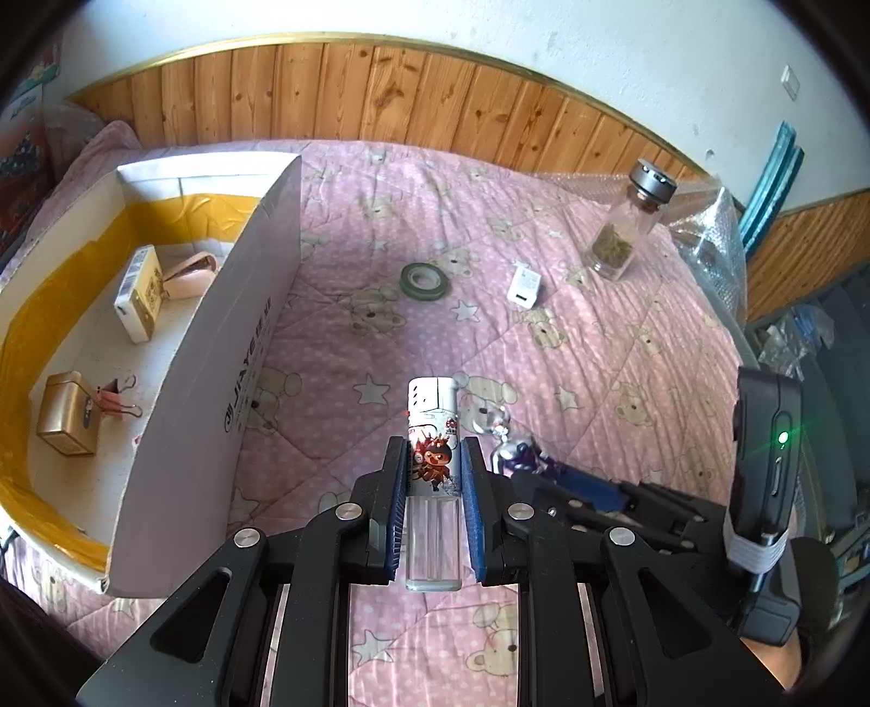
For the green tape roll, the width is 5 cm.
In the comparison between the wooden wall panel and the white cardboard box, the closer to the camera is the white cardboard box.
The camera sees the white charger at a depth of 34 cm.
